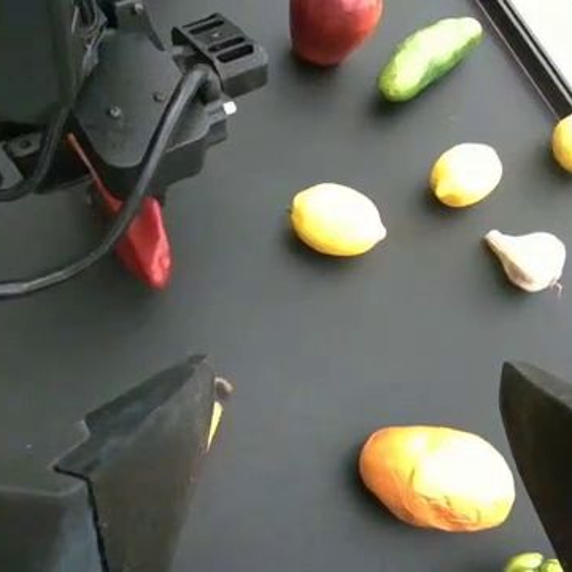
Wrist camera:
Question: If the photo were a map with north at the top, would the apple be north of the garlic?
Answer: yes

Question: Suppose the picture is mirrored top-to-bottom. Is the garlic then to the left or right of the apple?
Answer: right

Question: An arm moving in from the image's left side grabs the first object it reaches horizontally. Which is it, the garlic or the apple?
Answer: the apple

